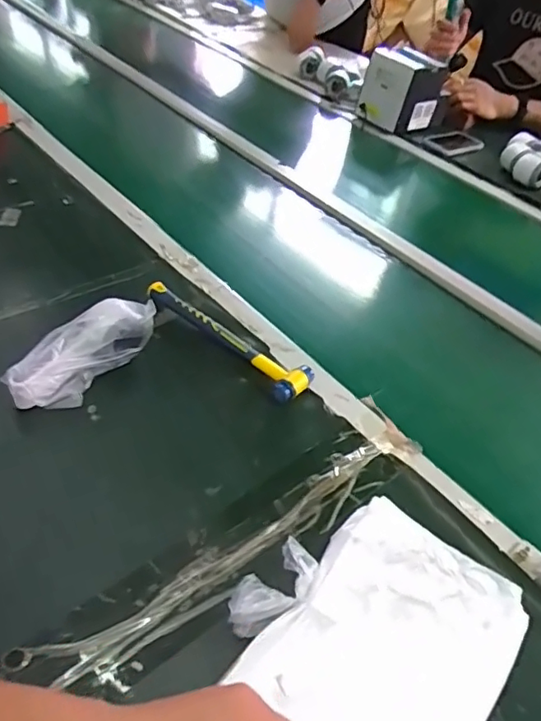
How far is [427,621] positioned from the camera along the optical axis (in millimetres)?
446

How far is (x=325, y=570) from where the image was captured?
464mm

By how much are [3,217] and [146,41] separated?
5.597 ft

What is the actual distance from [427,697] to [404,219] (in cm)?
177.1

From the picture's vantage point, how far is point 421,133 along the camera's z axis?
1.363 m

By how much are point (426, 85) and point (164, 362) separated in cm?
94.9

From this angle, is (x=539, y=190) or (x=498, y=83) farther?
(x=498, y=83)

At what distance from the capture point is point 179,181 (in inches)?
53.66

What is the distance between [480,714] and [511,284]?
1.880 m

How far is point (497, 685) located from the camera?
0.429m

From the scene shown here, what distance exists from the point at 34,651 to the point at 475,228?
1.892 metres

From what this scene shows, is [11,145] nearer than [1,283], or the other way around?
[1,283]

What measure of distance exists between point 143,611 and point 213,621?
0.058 metres

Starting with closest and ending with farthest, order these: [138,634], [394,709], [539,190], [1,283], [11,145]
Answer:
[394,709] < [138,634] < [1,283] < [11,145] < [539,190]

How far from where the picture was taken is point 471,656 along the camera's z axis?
437 mm

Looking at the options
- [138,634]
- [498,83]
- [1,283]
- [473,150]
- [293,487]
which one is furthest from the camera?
[498,83]

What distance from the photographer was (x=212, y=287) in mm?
786

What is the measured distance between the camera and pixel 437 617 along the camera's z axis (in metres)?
0.449

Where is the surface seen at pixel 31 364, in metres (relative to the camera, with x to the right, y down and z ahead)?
(-0.244, 0.004, 0.566)

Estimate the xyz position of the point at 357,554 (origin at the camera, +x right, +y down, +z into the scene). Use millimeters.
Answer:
(69, 156, 471)

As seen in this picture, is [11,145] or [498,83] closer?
[11,145]

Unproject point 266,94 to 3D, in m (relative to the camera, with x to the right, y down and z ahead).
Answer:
(-0.012, -0.745, 1.573)

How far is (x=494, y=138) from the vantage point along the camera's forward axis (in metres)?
1.380
